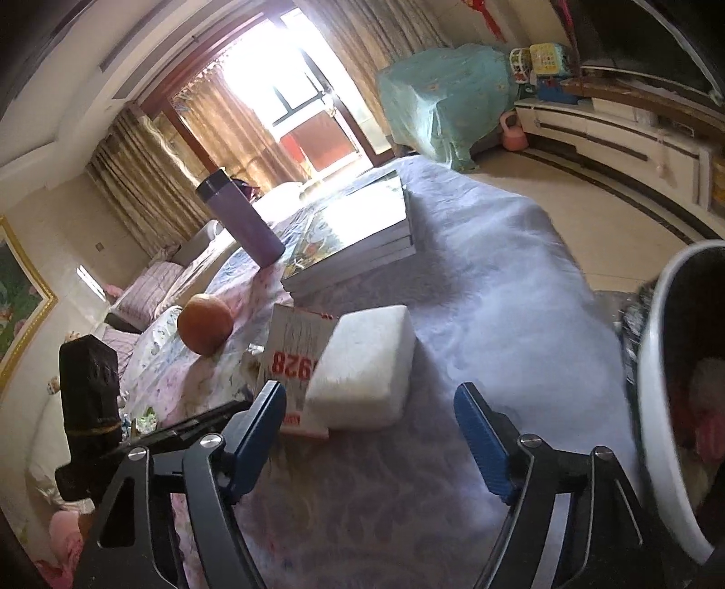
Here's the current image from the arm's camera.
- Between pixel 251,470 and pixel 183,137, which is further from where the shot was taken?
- Pixel 183,137.
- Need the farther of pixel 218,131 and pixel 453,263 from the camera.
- Pixel 218,131.
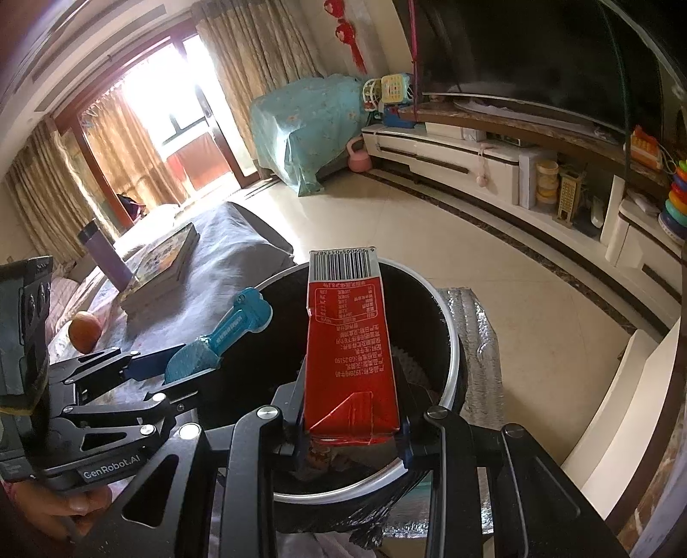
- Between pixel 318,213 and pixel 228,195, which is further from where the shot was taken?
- Pixel 228,195.
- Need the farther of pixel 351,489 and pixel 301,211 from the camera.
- Pixel 301,211.
